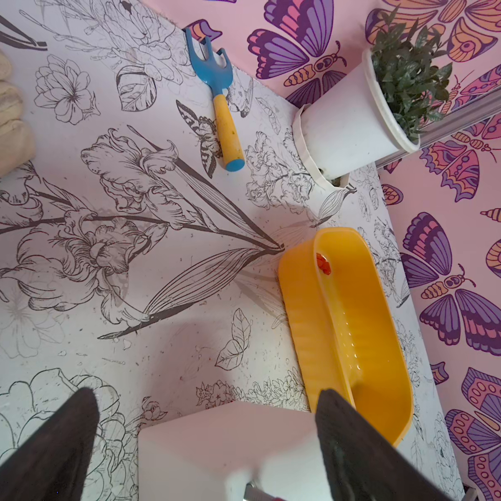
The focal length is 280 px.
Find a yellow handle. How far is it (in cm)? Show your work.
Location: (226, 129)
Edges: (218, 94), (236, 170)
Span in pixels = √((236 − 218)² + (170 − 94)²) = 78 px
True span ≈ 10.5 cm
Distance from the camera = focal length × true span / span in pixels = 280 × 10.5 / 78 = 37.7 cm
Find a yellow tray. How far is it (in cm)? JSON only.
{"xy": [352, 341], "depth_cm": 43.4}
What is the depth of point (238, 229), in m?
0.35
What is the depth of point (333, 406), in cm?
8.5
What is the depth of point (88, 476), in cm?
19.2
